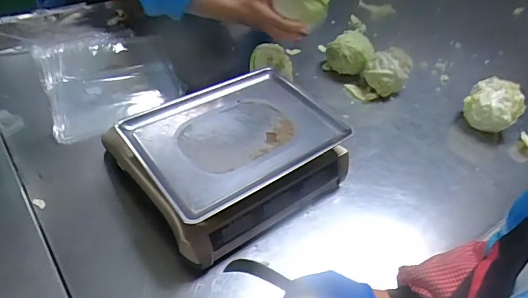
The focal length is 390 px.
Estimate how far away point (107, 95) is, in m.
0.928
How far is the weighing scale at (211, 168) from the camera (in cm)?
69.6
